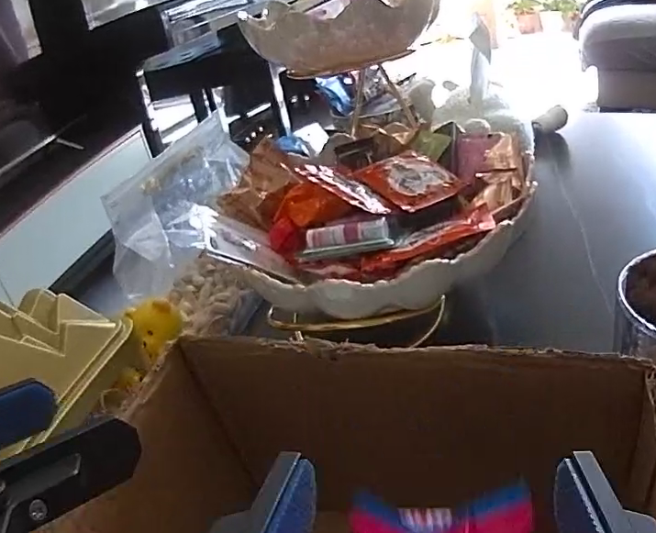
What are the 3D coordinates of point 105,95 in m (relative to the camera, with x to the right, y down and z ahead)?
(-0.719, -0.540, 1.647)

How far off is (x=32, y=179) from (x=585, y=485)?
1.71 meters

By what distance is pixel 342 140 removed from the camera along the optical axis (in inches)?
23.43

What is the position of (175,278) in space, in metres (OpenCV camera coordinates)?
(-0.143, 0.009, 0.515)

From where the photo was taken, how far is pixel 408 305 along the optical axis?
1.274 feet

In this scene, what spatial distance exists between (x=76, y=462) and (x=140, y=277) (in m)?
0.39

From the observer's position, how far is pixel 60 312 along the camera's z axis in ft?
1.25

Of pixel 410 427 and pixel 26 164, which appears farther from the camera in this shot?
pixel 26 164

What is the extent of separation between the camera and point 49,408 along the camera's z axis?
7.07 inches

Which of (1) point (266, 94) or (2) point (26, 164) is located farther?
(1) point (266, 94)

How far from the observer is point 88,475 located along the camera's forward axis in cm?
13.3

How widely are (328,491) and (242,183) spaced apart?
30.8cm

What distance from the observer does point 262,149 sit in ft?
1.74

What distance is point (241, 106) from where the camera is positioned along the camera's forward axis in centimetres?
209.0

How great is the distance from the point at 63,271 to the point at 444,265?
129.8 centimetres

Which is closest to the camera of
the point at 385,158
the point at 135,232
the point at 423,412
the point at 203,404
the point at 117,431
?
the point at 117,431

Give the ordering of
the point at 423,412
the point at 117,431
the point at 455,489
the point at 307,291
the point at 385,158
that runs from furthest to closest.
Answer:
the point at 385,158 > the point at 307,291 > the point at 455,489 > the point at 423,412 > the point at 117,431

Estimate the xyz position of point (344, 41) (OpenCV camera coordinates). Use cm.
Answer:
(0.8, -18.6, 44.3)

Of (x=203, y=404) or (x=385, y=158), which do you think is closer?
(x=203, y=404)

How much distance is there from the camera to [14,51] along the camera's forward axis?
5.110 feet

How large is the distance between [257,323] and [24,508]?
450mm

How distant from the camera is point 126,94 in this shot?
1619 mm

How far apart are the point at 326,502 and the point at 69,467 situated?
229mm
